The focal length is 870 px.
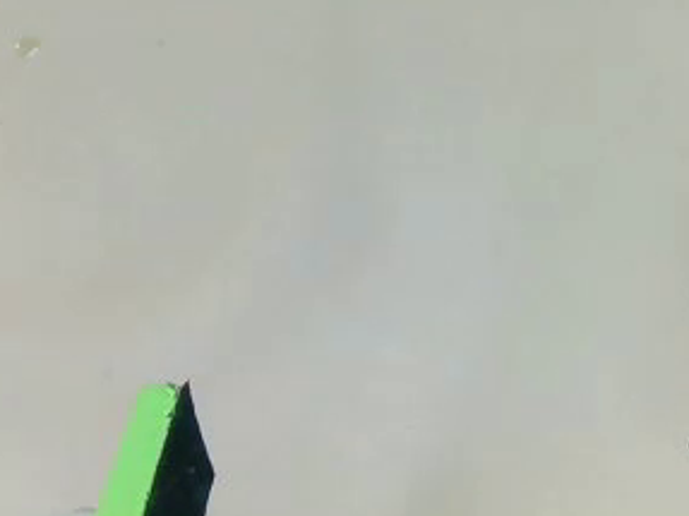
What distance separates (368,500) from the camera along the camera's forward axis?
0.35 meters

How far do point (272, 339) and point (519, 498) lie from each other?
0.404ft

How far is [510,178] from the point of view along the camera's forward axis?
0.39m

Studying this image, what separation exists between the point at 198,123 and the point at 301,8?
77 mm

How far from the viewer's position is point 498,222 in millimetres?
387

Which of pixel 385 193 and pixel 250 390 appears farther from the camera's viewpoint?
pixel 385 193

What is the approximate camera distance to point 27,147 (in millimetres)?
364

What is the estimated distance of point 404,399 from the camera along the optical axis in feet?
1.18

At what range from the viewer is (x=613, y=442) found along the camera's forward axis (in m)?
0.37

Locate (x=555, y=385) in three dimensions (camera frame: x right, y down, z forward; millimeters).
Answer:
(91, 56, 370)

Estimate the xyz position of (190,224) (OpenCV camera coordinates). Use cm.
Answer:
(-6.5, -1.4, 36.5)

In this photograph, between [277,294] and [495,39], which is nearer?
[277,294]

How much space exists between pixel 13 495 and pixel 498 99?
27.9 centimetres

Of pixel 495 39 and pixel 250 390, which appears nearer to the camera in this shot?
pixel 250 390

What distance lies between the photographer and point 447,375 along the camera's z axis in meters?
0.36

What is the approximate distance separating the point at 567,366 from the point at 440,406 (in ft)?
0.20

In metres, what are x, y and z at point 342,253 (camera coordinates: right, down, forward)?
(-0.001, -0.002, 0.372)

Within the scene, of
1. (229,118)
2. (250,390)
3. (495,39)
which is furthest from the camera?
(495,39)

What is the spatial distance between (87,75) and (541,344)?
0.771 ft

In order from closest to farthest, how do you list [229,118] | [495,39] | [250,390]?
[250,390]
[229,118]
[495,39]

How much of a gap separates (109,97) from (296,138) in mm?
86

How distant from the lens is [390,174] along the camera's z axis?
0.39m

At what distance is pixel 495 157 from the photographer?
39.5 cm
